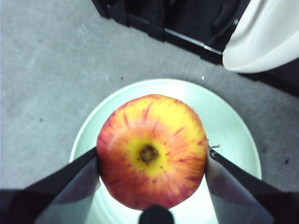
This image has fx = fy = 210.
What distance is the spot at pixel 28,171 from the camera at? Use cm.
It's roughly 26.8 centimeters from the lens.

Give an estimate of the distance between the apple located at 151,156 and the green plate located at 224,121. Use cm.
14.3 centimeters

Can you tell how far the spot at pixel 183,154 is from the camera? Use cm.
Close to 11.2 centimeters.

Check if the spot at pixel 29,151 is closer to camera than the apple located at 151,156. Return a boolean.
False

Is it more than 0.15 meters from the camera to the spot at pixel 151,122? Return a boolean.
False

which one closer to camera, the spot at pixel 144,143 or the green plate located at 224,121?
The spot at pixel 144,143.

